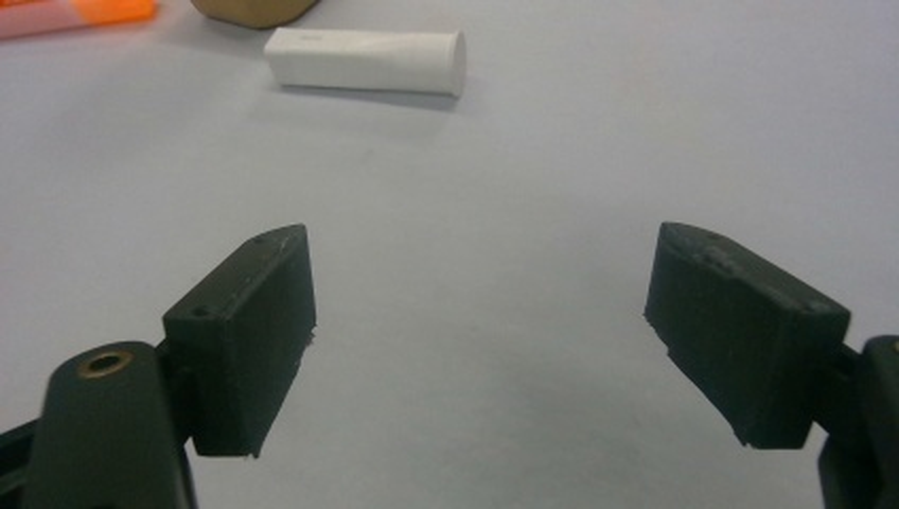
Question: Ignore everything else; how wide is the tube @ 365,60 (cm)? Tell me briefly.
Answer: A gripper closing on the tube @ 365,60 needs an opening of about 2.5 centimeters.

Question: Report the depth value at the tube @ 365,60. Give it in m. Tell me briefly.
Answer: In this image, the depth of the tube @ 365,60 is roughly 0.199 meters.

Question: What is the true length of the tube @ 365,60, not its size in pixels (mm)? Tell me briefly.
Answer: Measured along its longest side, the tube @ 365,60 is about 89 millimeters.

